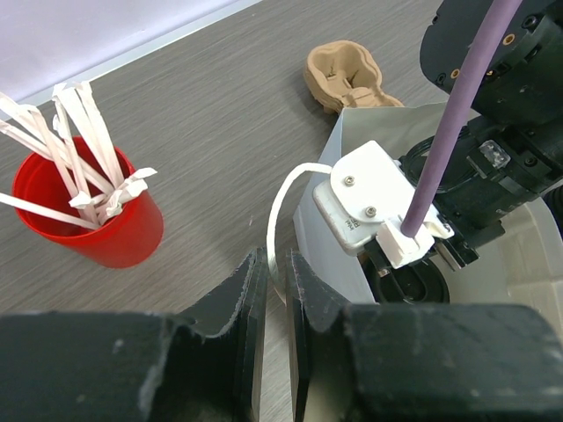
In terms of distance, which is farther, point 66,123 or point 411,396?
point 66,123

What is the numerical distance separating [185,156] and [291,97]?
0.199m

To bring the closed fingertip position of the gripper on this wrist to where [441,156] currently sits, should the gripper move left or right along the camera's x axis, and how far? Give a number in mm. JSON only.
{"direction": "right", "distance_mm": 60}

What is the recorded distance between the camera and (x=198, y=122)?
52.8cm

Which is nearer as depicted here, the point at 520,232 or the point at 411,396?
the point at 411,396

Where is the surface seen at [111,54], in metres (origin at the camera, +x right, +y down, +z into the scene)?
(-0.278, -0.258, 0.556)

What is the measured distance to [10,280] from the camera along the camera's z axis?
1.390 ft

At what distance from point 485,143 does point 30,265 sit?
50.6cm

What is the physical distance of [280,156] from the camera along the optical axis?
0.527 metres

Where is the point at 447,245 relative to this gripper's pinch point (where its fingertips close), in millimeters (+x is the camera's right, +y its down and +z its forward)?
(101, 1, 55)

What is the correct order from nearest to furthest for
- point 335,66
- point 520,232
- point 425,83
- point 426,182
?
point 426,182
point 520,232
point 335,66
point 425,83

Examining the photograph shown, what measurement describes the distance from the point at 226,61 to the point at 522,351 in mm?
613

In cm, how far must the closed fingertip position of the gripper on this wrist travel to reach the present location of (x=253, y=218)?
34.3

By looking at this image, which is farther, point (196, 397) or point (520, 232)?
point (520, 232)

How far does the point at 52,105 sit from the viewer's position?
50.8 cm

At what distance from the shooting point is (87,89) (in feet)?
0.932

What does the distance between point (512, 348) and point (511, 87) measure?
15.4 centimetres

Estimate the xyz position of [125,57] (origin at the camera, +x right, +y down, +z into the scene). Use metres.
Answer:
(-0.254, -0.252, 0.554)

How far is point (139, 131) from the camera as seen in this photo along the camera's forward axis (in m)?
0.511

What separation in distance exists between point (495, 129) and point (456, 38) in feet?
0.228

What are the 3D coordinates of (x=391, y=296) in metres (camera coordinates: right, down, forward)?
(0.099, 0.076, 0.312)

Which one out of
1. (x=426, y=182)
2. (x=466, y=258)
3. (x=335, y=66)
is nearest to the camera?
(x=426, y=182)

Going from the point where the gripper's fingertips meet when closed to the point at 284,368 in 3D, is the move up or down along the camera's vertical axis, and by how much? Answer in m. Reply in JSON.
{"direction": "down", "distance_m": 0.178}

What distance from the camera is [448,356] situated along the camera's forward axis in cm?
3.2

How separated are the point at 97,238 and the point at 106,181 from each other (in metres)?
0.081

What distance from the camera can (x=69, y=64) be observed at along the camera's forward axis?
528 millimetres

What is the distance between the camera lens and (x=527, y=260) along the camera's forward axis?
252mm
